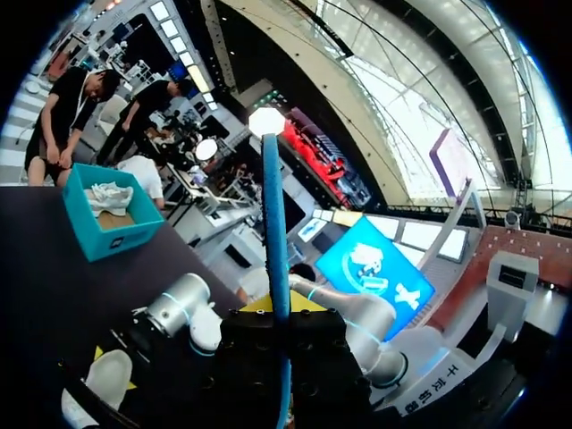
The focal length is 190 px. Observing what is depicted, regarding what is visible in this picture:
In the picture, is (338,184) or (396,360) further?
(338,184)

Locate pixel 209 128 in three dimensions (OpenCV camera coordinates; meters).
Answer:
(-2.465, -2.975, 5.368)

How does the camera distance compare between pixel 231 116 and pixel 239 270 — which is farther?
pixel 231 116

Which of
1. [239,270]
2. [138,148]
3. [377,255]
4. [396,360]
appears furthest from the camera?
[239,270]

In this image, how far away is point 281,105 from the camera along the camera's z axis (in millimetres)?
5557

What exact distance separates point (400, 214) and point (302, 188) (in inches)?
140.50

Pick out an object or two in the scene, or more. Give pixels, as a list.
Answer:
- insole (273, 224)

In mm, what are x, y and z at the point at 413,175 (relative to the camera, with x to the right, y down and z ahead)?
(3765, -1262, 4505)

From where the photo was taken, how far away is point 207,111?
218.36 inches

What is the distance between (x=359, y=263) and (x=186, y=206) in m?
2.19

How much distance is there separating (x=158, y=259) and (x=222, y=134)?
5927 millimetres

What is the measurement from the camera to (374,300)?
354 millimetres

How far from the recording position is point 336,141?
5.63 m

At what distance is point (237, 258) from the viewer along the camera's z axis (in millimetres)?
3086

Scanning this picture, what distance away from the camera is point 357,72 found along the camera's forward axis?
3899 mm

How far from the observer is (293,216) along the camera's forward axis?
7.01 m

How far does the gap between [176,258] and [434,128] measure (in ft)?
17.65

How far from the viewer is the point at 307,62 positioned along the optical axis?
4.02m
